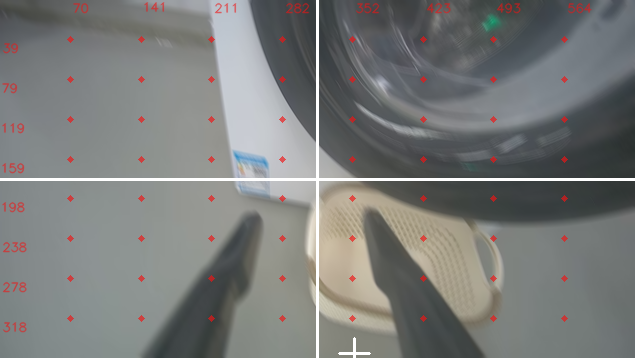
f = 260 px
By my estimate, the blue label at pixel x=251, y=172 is 51.0 cm from the camera.
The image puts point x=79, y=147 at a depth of 60.5 cm.
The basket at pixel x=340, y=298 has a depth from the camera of 31.2 cm.
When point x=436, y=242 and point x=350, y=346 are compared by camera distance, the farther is point x=436, y=242.
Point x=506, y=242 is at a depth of 56.3 cm.
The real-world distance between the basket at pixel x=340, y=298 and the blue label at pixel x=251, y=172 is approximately 29.9 cm.
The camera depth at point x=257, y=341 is 38.4 cm.
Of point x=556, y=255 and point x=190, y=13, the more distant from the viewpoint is point x=190, y=13.
